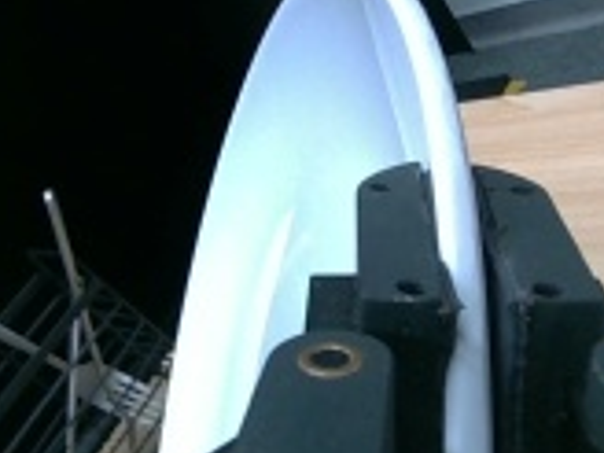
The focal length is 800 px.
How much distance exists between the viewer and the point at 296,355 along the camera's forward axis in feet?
0.241

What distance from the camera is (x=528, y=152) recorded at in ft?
1.629

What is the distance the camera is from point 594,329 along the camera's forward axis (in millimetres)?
76

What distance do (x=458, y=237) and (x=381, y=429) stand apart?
0.031m

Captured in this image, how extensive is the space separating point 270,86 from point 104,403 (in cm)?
30.3

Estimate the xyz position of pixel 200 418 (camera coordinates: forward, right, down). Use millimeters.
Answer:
(240, -29, 55)

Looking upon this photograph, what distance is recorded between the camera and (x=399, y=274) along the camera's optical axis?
0.082 meters

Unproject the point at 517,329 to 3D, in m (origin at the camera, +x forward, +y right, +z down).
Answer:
(0.077, 0.021, 0.010)

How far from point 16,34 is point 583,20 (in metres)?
1.166

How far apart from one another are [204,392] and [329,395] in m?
0.180

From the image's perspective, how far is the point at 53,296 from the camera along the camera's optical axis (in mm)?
501

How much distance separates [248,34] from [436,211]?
1583mm

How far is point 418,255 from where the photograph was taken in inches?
3.36

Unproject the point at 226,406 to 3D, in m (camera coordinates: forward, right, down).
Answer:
(0.236, -0.021, 0.052)

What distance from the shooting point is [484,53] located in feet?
6.270

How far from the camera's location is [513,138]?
0.517m

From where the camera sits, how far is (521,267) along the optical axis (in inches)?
3.22

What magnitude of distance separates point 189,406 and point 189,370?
1.1 cm
